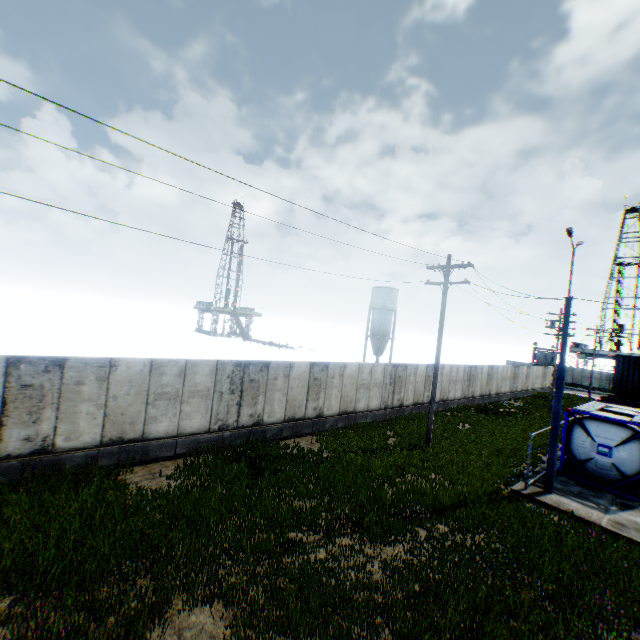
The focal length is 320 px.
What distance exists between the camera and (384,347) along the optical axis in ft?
162

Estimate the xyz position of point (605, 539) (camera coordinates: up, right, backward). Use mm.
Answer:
(-6677, 8685, -9734)

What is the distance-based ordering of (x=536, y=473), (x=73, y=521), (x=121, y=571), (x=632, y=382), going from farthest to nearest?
(x=632, y=382) → (x=536, y=473) → (x=73, y=521) → (x=121, y=571)

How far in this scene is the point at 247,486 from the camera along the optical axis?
1052 cm

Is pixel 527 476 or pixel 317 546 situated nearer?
pixel 317 546

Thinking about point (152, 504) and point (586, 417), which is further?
point (586, 417)

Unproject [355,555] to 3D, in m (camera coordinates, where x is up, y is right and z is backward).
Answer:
(-5.97, 0.90, -8.11)

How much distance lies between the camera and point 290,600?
243 inches

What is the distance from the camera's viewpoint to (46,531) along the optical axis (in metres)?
7.11

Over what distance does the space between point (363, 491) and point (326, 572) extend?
3.18m

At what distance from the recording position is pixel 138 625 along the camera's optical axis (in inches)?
223

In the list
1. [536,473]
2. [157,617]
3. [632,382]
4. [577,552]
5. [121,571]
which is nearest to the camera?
[157,617]

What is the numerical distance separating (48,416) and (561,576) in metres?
14.6

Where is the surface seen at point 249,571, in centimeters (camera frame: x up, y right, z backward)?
(-554, -155, -705)

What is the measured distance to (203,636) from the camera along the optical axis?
5.64 metres

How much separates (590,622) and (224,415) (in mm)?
11870

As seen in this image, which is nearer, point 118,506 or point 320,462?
point 118,506

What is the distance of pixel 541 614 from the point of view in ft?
21.2

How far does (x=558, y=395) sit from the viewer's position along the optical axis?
12.6 meters

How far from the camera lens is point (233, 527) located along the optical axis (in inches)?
336

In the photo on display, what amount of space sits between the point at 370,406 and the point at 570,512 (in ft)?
33.4

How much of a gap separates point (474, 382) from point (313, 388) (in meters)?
19.0

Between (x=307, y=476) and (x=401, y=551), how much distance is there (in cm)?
408
